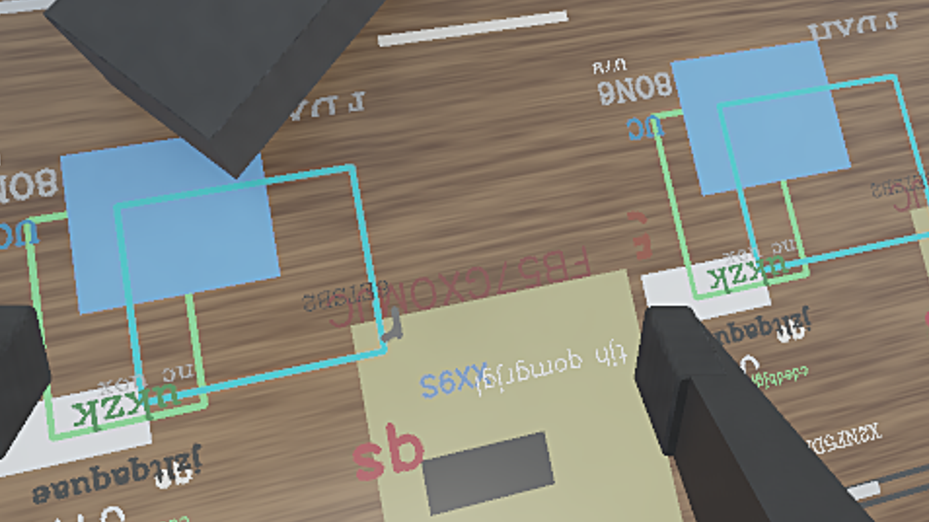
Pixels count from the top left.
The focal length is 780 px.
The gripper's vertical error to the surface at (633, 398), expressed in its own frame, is four inches down.
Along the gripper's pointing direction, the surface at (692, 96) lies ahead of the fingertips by seven inches.
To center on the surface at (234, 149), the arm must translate left.
